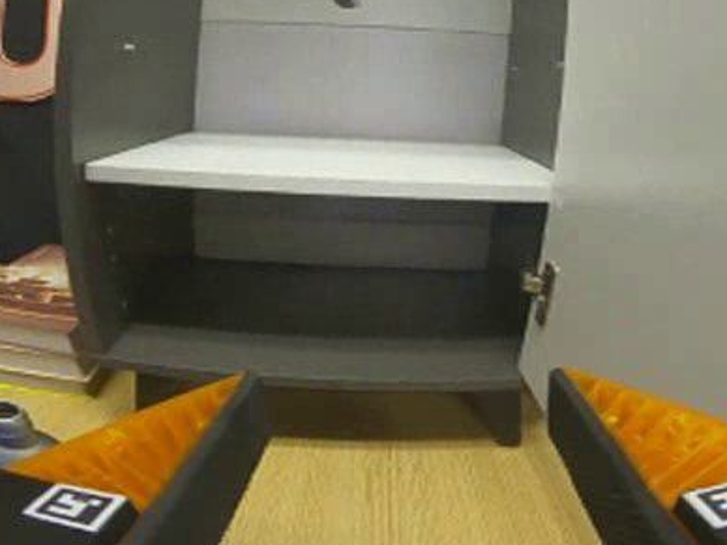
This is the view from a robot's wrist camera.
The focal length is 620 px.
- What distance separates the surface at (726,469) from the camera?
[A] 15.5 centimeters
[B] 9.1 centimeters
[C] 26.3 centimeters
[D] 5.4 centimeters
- [B]
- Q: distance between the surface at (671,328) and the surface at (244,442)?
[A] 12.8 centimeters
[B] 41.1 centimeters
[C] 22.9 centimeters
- [C]
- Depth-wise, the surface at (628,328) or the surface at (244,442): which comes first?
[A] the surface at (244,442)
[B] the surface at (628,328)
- [A]
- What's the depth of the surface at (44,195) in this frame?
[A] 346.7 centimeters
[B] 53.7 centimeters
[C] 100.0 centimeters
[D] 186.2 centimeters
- [C]
